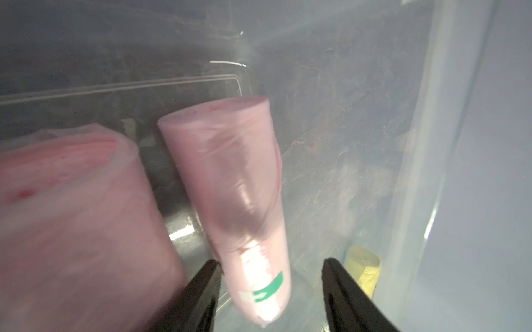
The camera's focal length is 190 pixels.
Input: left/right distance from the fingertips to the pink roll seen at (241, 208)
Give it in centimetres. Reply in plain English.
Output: The left-right offset of the pink roll seen at (241, 208) with respect to the end effector is 1.3 centimetres to the left.
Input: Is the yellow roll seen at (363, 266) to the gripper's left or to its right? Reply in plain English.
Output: The yellow roll seen at (363, 266) lies to the gripper's right.
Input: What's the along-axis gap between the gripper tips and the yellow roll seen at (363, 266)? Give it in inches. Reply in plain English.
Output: Projected onto the approach axis, the distance from the fingertips to the yellow roll seen at (363, 266) comes to 4.7 inches.
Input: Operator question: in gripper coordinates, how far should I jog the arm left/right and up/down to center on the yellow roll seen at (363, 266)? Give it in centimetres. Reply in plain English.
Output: The in-plane displacement from the gripper axis to the yellow roll seen at (363, 266) amounts to 14.1 centimetres to the right and 16.4 centimetres down.
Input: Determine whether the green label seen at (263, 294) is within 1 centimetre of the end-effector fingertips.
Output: No.
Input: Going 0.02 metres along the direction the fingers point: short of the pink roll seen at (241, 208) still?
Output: No.
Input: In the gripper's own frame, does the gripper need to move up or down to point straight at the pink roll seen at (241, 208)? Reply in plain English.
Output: In gripper coordinates, the vertical direction toward the pink roll seen at (241, 208) is up.
